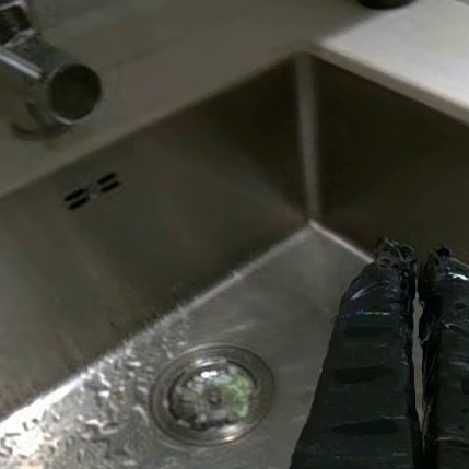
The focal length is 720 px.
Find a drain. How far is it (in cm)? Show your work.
Location: (214, 387)
Endpoints: (151, 395), (272, 395)
Apparent span = 272 - 151 = 121 px
Real span: about 11.6 cm
Depth = focal length * real span / apparent span = 720 * 11.6 / 121 = 69.0 cm
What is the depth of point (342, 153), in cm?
74.2
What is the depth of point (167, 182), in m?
0.662
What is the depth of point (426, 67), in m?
0.649
